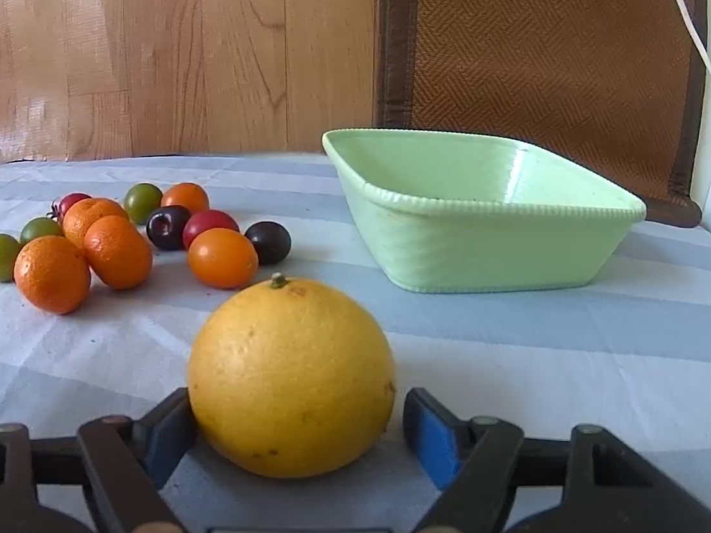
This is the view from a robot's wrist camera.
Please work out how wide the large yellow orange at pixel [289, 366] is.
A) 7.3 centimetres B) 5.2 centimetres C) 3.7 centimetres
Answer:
B
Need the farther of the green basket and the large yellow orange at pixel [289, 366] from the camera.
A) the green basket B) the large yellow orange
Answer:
A
